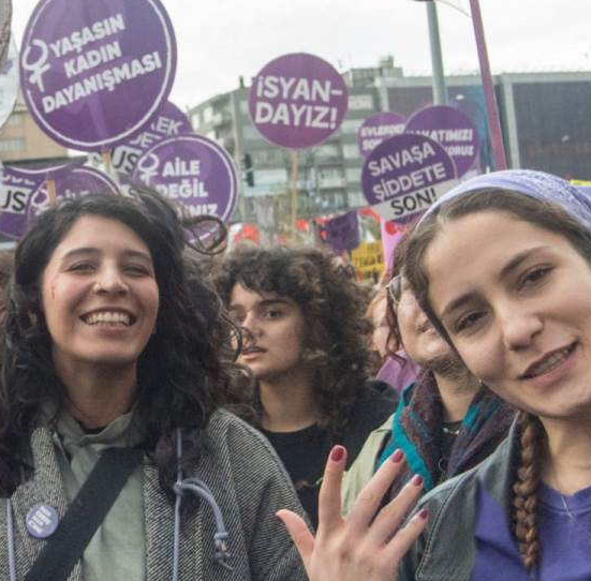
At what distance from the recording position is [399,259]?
6.83 ft

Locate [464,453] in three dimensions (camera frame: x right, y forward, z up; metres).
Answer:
(0.40, 2.66, -0.39)

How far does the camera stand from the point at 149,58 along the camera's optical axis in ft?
19.7

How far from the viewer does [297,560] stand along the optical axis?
229 centimetres

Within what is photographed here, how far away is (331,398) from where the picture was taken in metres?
3.94

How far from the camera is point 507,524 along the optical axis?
5.71 ft

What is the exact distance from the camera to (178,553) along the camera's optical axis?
2.15 meters

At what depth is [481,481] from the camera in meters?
1.85

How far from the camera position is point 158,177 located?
8.34 meters

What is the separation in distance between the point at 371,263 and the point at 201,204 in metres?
4.37

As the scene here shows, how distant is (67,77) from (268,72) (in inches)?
159

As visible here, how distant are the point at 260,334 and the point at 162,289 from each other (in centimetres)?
142

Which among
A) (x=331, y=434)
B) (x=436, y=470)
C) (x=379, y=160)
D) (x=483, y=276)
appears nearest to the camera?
(x=483, y=276)

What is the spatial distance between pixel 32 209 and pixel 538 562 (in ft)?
20.4

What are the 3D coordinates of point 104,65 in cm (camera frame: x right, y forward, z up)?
(-99, 596, 116)

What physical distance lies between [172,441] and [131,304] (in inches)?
12.5

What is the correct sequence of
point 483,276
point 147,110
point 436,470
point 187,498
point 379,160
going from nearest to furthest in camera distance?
point 483,276 < point 187,498 < point 436,470 < point 147,110 < point 379,160

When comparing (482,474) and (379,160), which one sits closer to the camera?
(482,474)

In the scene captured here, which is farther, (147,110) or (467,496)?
(147,110)

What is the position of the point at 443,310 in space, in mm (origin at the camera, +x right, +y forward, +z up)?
(233, 1790, -32)

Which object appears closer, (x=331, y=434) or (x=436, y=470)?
(x=436, y=470)

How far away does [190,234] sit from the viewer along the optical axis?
282 centimetres

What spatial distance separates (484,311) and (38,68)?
471 centimetres
